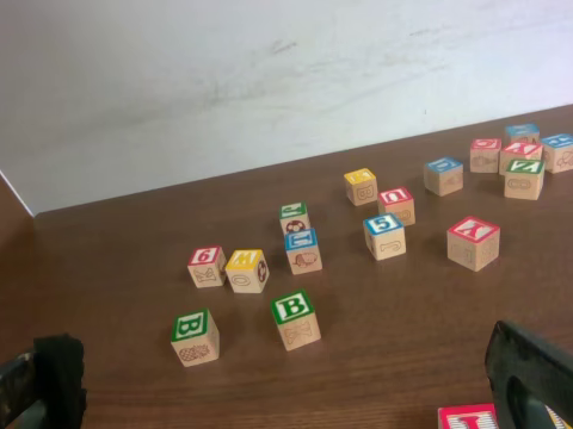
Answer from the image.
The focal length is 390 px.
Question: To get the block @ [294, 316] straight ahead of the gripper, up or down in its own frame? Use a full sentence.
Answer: To aim directly at the block @ [294, 316], the end effector must shift, in its own frame, down.

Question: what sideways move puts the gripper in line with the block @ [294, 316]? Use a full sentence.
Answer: The TCP must translate sideways to align with the block @ [294, 316], by 1.6cm to the right.

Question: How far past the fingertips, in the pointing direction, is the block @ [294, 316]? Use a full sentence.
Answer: Ignoring sideways offset, the block @ [294, 316] is ahead of the fingertips along the gripper's axis by 16.0cm.

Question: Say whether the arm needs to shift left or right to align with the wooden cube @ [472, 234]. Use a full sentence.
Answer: From the hand's current position, the wooden cube @ [472, 234] is to the right.

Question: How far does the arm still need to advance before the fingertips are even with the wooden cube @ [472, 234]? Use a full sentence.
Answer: In the pointing direction, the distance still to close between the jaws and the wooden cube @ [472, 234] is 21.4cm.

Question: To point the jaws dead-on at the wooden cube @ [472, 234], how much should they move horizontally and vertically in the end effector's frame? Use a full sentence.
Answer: Aligning the claw with the wooden cube @ [472, 234] in gripper coordinates takes 16.8cm to the right and 8.5cm down.

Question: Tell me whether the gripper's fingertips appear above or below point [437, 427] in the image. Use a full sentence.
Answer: In the image, the gripper's fingertips are above point [437, 427].

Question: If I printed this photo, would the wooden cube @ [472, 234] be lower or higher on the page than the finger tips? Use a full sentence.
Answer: The wooden cube @ [472, 234] is higher in the photo.

